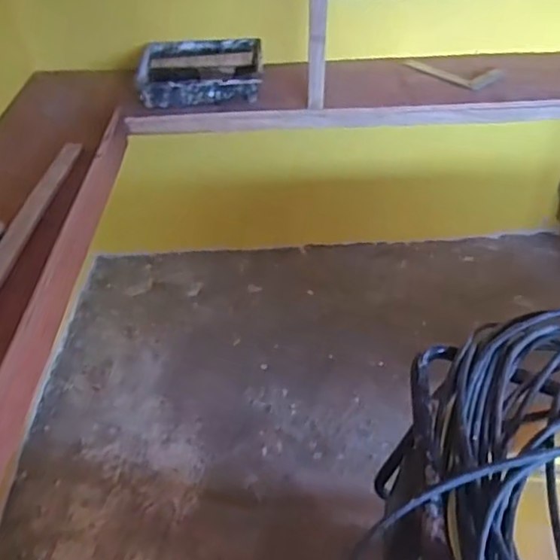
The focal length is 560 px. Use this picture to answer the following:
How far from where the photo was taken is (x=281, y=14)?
1.498m

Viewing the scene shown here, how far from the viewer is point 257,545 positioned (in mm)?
1339

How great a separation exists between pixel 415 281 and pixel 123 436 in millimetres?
1152

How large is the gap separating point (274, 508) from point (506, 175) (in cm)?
154.0

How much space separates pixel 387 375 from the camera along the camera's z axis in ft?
5.776

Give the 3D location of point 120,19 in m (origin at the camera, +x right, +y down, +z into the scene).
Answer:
(-0.418, -0.684, 1.482)

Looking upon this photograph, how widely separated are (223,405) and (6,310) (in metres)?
0.849

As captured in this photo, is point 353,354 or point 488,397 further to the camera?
point 353,354

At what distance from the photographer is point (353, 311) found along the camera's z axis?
1.998 meters

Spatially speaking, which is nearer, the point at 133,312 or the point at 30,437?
the point at 30,437

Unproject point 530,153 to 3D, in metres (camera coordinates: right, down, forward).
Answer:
(0.921, -0.464, 2.074)

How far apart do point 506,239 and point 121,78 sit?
5.046 feet

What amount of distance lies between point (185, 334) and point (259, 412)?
1.352ft

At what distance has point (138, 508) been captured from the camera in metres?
1.441

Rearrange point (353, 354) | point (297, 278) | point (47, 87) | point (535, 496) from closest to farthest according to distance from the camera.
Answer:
point (535, 496) → point (47, 87) → point (353, 354) → point (297, 278)

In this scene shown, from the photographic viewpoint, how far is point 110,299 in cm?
200.4

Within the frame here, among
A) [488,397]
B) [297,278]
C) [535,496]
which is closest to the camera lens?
[535,496]

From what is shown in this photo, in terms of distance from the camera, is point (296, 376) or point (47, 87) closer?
point (47, 87)

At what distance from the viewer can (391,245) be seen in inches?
89.11

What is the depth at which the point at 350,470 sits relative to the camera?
153.2cm

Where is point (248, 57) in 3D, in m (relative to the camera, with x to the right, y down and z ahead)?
(-0.088, -0.615, 1.559)

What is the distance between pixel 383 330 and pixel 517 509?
1163mm

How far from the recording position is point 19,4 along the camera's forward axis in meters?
1.341
